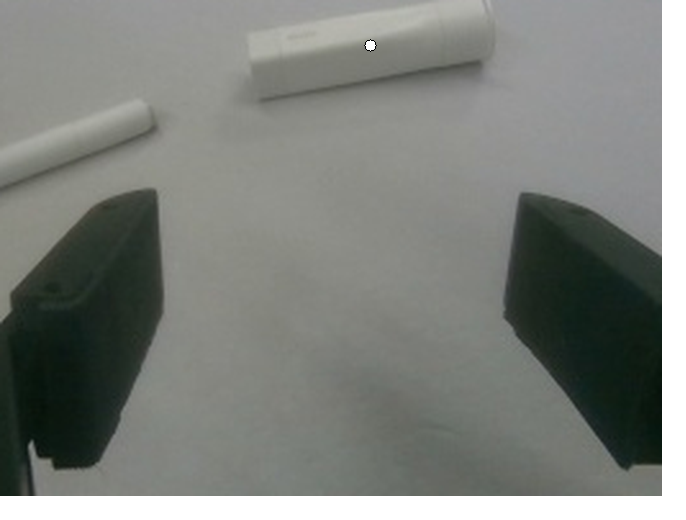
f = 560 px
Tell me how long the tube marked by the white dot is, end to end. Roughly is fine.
88mm.
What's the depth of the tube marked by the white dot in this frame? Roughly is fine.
202mm.
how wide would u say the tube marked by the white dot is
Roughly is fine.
24mm.
